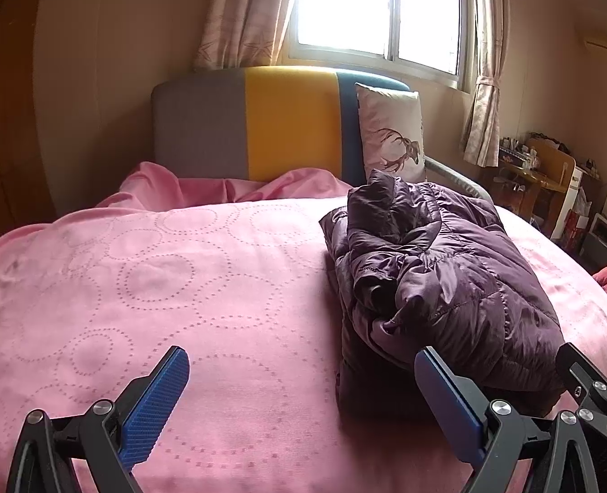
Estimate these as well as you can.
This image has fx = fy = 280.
**Question:** Would you say the dark purple quilted jacket at pixel (434, 278) or the pink bed at pixel (145, 297) is farther from the camera?
**Answer:** The pink bed.

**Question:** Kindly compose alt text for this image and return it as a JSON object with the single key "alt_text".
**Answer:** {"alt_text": "A gripper with blue-padded fingers in front of a pink-covered bed with a folded dark purple quilted item on it, beneath a bright window."}

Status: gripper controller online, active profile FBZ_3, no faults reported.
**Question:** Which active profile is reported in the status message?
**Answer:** The reported active profile is FBZ_3.

**Question:** how far away is the point at (413, 357) from the camera in this shot
Answer in centimetres.
**Answer:** 12.9cm.

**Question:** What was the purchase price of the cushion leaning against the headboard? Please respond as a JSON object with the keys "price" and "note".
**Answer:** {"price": null, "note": "The purchase price of the cushion cannot be determined from the photograph."}

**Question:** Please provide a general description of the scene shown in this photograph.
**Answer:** The photograph shows a bedroom with a bed covered in pink fabric, on which a dark purple quilted item lies folded. Behind it are a headboard in grey, yellow and blue, a pale cushion with an animal design, and a bright window with curtains. Two gripper fingers with blue pads extend into the foreground, and a cluttered desk area is visible in the background on the right.

